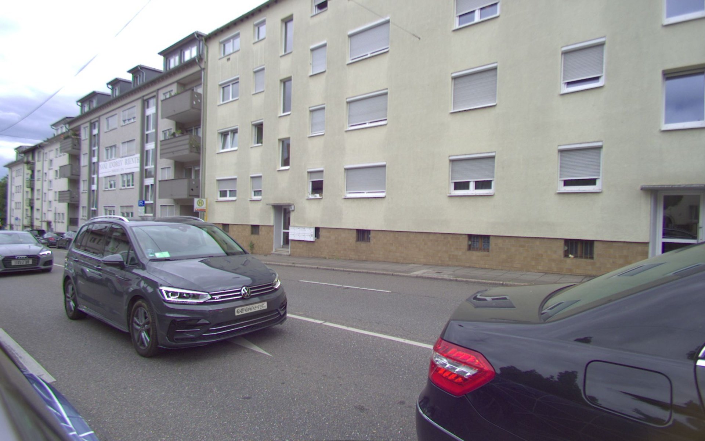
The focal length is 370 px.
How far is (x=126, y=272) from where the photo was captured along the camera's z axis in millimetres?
4399

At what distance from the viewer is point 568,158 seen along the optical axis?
10.9 meters

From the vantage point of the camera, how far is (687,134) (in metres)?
9.19

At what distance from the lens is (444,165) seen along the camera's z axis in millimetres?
13272

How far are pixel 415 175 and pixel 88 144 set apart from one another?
38.9 meters

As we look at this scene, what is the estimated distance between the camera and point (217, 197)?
2287cm

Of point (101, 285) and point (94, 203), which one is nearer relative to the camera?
point (101, 285)

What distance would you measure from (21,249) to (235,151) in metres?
11.5

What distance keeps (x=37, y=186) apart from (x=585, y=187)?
65506mm

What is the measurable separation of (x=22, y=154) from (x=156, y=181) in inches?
1754

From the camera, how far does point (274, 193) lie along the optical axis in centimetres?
1920

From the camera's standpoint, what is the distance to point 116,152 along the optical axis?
33273mm

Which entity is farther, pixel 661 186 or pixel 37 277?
pixel 37 277

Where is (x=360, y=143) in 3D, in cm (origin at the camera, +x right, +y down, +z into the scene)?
(56, -315, 1570)

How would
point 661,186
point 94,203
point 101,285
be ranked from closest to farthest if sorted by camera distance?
1. point 101,285
2. point 661,186
3. point 94,203

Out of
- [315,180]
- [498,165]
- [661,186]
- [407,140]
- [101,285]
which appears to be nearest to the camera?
[101,285]

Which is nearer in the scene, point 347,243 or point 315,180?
point 347,243

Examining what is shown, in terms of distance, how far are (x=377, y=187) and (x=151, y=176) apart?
74.7ft

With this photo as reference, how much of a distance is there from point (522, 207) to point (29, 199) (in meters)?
68.8

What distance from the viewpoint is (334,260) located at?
53.2 ft

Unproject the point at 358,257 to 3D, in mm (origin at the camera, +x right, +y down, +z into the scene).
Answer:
(494, 1585, 15663)

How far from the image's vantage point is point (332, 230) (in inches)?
655

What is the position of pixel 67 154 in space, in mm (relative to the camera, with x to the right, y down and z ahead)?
(-31744, -7122, 41571)
